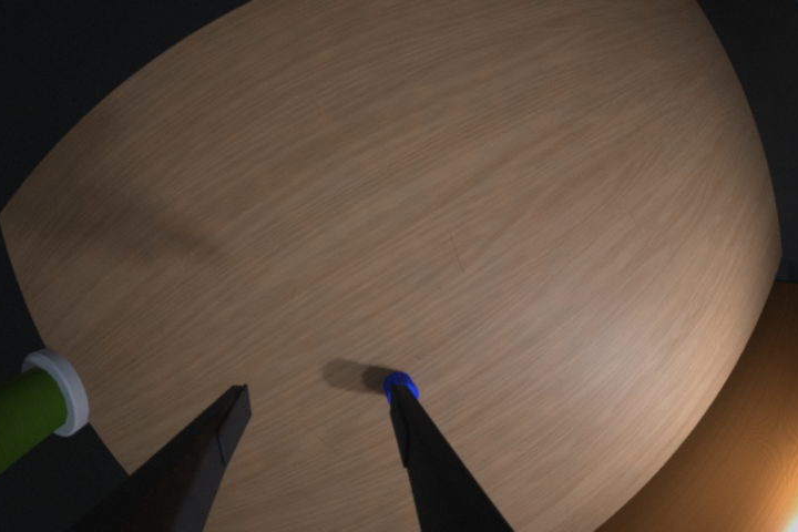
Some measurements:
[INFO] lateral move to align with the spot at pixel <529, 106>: 0.171 m to the right.
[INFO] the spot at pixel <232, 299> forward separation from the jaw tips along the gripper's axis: 0.131 m.
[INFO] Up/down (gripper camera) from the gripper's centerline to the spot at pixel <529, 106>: Up.
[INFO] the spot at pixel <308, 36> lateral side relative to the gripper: Left.
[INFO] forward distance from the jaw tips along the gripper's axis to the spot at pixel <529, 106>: 0.145 m.
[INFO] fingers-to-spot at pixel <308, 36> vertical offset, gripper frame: 0.223 m up.
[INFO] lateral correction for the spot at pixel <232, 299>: 0.074 m to the left.
